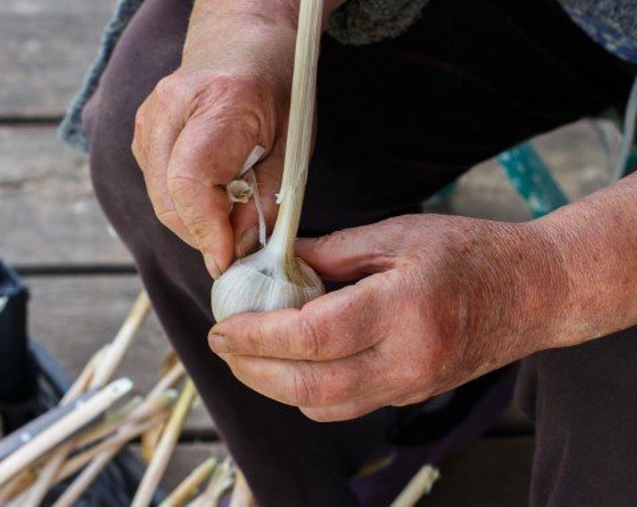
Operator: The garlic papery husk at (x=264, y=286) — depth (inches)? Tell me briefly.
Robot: The range from the camera to the garlic papery husk at (x=264, y=286) is 28.1 inches.
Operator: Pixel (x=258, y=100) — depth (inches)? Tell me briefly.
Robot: The range from the camera to pixel (x=258, y=100) is 29.8 inches.
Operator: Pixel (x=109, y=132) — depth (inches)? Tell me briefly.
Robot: The range from the camera to pixel (x=109, y=132) is 35.2 inches.
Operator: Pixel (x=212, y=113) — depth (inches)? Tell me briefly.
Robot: The range from the camera to pixel (x=212, y=113) is 29.3 inches.
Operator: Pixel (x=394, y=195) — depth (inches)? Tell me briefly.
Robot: The range from the camera to pixel (x=394, y=195) is 38.4 inches.
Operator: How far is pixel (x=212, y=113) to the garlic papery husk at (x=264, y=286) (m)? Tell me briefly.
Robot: distance from pixel (x=212, y=113) to the garlic papery husk at (x=264, y=286) is roughly 0.093 meters
